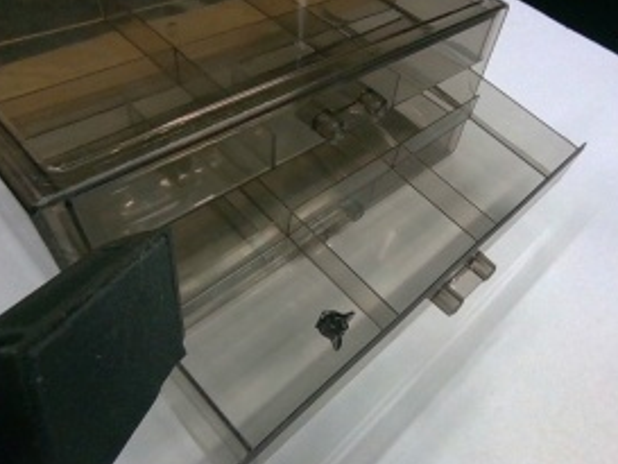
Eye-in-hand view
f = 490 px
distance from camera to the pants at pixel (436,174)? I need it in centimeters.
No pants visible
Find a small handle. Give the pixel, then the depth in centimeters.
(465,279), 20.0 cm
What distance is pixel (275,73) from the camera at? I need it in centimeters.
18.5
